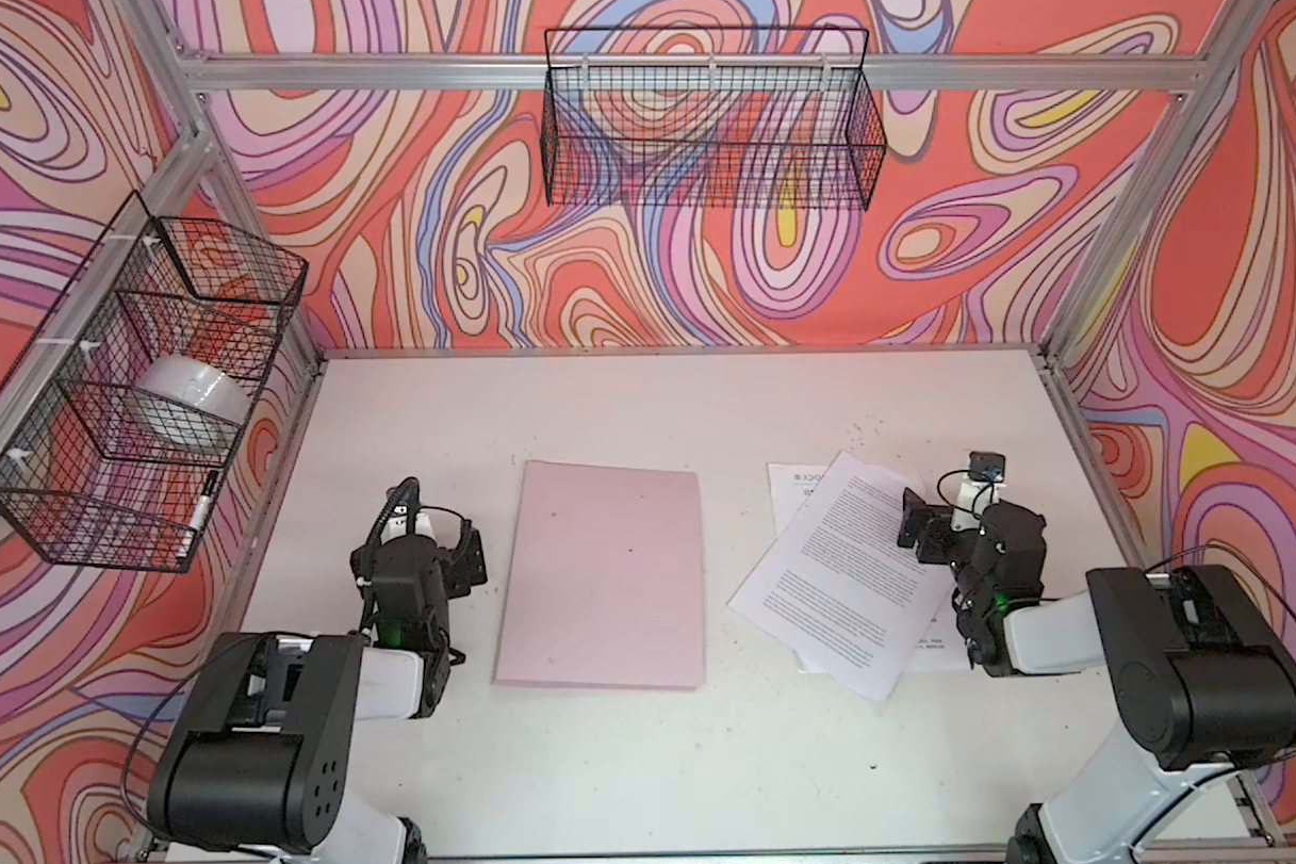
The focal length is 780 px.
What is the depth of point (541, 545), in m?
0.995
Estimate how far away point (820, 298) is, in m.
1.221
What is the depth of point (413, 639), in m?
0.739
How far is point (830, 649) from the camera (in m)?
0.917
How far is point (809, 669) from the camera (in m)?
0.903
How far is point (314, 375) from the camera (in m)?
1.243
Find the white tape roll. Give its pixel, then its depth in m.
(186, 401), 0.730 m
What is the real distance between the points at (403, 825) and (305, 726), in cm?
25.4
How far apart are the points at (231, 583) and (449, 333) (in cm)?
48.0
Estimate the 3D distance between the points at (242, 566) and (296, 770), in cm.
68.6
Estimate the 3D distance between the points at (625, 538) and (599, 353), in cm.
38.5
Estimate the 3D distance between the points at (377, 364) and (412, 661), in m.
0.710
